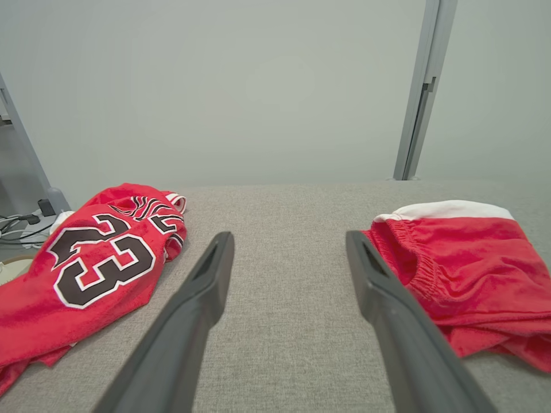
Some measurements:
Operator: Report the depth value at the point at x=463, y=294. Measure in centimeters.
Robot: The z-distance from the camera to the point at x=463, y=294 is 19.5 centimetres.
Operator: Which would the camera see as farther away: the point at x=189, y=148 or the point at x=241, y=35?
Robot: Ranking the point at x=189, y=148 and the point at x=241, y=35 by depth, the farther comes out as the point at x=189, y=148.
Operator: How much extra distance from the camera does the point at x=224, y=22 have compared with the point at x=84, y=360? Measure in centimeters.
Robot: Compared with the point at x=84, y=360, the point at x=224, y=22 is farther from the lens by 39.2 centimetres.
Operator: Please report the distance between the lens and the point at x=512, y=99. Measure in centimeters.
Robot: The scene depth at the point at x=512, y=99 is 66.4 centimetres.
